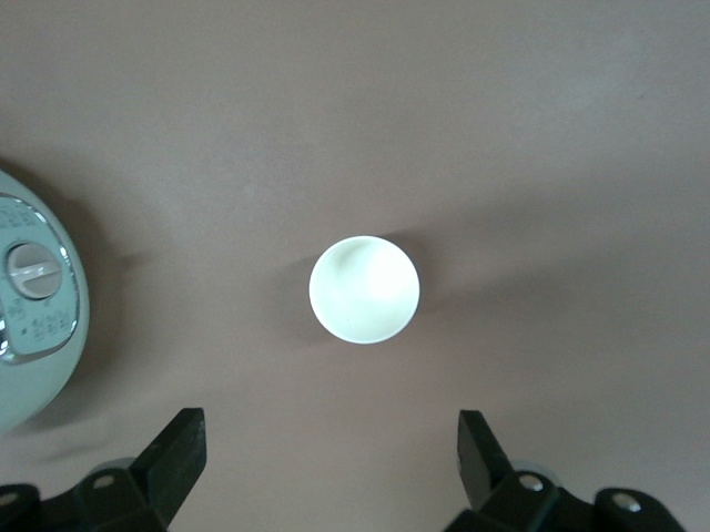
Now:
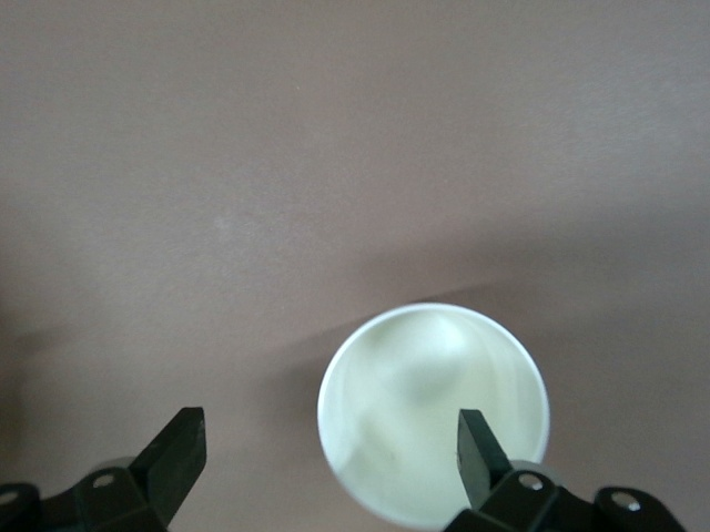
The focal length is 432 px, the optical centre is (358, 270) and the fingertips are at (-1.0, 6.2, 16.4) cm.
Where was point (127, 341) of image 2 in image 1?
[189, 261]
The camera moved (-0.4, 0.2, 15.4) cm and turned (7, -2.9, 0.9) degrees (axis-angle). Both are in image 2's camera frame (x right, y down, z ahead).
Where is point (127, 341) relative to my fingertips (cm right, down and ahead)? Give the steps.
In image 1: (189, 261)
Lens distortion: small
Corrected for the turn = (189, 261) rotated by (-7, 2.9, -0.9) degrees = (213, 316)
Parallax in x = 213 − 127 = 86 px
Pixels from centre = 213 − 358 = -145 px
Depth = (focal length × move right − pixels from centre × move ahead) ÷ parallax = (432 × (-0.4) − (-145) × 15.4) ÷ 86 = (-172.8 − (-2233)) ÷ 86 = 2060.2 ÷ 86 = 24.0 cm
Right of the camera ≈ -13.0 cm
Down from the camera ≈ 4.0 cm
From the fingertips = (right, down, depth) − fingertips = (-13.0, 4.0, 24.0) − (-1.0, 6.2, 16.4) = (-12.0, -2.2, 7.6) cm
Would closing now pinch that exact spot? no
